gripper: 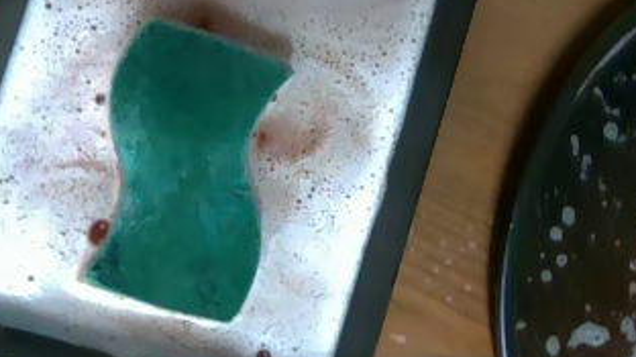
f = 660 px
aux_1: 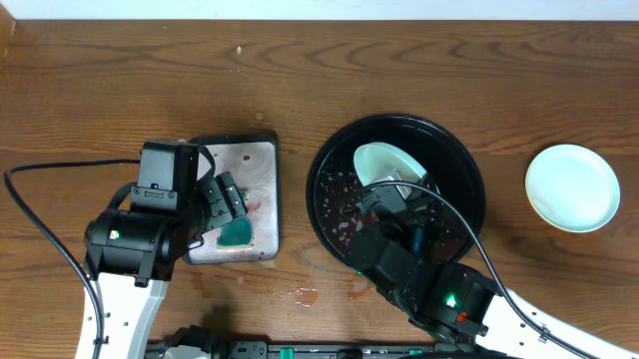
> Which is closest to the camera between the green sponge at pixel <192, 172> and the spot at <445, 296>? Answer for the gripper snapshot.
the green sponge at pixel <192, 172>
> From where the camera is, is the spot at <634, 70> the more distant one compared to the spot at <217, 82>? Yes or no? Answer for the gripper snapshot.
yes
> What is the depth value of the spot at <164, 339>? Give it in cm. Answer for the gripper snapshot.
about 29cm
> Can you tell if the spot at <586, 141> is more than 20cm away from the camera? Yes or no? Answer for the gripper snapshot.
yes
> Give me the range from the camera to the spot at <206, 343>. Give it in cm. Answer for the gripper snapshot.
about 29cm
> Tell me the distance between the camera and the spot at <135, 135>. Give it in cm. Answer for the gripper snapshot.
about 27cm
